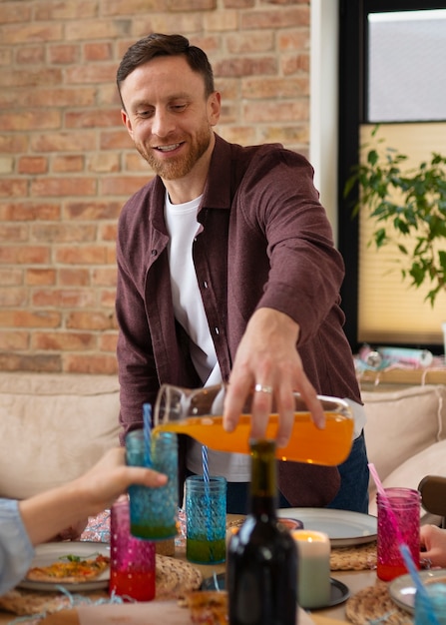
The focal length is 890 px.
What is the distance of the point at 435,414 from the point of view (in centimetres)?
297

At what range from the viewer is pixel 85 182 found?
349 cm

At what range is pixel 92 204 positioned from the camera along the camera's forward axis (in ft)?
11.4

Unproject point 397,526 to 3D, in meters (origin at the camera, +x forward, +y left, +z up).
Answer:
(1.37, -0.27, -0.33)

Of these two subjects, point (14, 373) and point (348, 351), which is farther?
point (14, 373)

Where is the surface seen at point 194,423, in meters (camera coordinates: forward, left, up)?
(1.18, 0.04, -0.15)

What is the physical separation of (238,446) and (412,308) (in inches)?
98.3

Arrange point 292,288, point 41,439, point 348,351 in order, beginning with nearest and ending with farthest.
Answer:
point 292,288
point 348,351
point 41,439

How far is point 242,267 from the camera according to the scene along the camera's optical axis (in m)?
1.89

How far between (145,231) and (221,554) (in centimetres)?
89

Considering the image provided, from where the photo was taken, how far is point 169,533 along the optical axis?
109 cm

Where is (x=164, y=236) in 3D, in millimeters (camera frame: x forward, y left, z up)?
(2039, 134, 174)

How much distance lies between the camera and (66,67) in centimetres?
347

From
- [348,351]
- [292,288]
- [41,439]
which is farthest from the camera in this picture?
[41,439]

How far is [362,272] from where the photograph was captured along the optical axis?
372 cm

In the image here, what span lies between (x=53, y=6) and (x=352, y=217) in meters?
1.44

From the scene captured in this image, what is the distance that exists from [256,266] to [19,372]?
1929 mm

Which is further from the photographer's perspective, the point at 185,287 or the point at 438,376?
the point at 438,376

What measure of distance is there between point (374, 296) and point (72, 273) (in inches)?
48.9

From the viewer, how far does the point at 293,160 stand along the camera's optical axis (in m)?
1.93

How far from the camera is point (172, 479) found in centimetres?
110

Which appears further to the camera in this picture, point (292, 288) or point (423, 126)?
point (423, 126)

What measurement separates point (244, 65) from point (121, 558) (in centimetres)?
243
